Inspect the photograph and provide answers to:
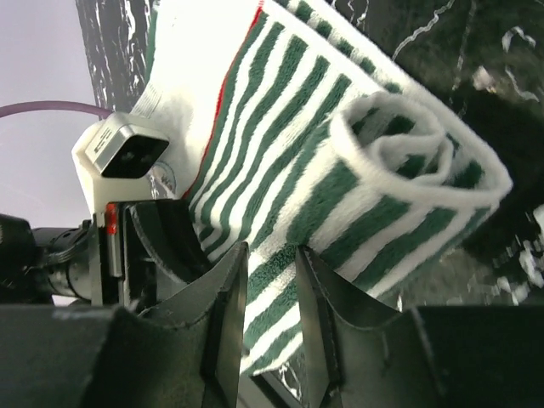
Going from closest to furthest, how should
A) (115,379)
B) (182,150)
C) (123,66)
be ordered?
(115,379) < (182,150) < (123,66)

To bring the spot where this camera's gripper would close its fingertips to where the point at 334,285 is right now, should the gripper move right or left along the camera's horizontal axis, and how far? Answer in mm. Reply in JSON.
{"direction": "right", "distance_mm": 19}

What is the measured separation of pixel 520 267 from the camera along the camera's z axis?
0.120 metres

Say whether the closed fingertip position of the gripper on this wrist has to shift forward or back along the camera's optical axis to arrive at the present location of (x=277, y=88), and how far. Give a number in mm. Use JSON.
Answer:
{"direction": "forward", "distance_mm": 28}

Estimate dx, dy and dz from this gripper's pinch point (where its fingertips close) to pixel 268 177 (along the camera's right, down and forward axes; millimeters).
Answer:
(-2, -36, 37)

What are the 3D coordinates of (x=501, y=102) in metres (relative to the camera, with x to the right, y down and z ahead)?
(0.077, -0.036, 0.112)

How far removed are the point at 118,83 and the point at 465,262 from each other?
45.7cm

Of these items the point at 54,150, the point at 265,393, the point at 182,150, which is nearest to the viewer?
the point at 182,150

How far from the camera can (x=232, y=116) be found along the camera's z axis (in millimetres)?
211

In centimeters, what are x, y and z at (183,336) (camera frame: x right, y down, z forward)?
(-1.3, 1.8, 4.6)

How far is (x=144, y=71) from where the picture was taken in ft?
1.169

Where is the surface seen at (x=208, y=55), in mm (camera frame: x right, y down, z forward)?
(-44, -100, 218)

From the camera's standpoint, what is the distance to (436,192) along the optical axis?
0.358 feet

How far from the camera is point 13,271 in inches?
8.91

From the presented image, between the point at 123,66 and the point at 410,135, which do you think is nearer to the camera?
the point at 410,135

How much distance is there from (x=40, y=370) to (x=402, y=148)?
0.115m

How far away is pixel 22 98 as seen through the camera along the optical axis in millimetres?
529

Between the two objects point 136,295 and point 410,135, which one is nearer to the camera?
point 410,135

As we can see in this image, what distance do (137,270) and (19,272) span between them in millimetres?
88

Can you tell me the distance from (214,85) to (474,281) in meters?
0.186

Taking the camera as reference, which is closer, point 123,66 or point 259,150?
point 259,150

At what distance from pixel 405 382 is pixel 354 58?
13.9 cm

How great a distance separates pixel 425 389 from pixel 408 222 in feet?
0.320

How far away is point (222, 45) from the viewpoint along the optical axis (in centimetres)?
20.6

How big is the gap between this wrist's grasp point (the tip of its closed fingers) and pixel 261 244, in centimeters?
2.5

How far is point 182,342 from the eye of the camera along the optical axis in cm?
4.6

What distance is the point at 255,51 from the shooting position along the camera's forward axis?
18.5 cm
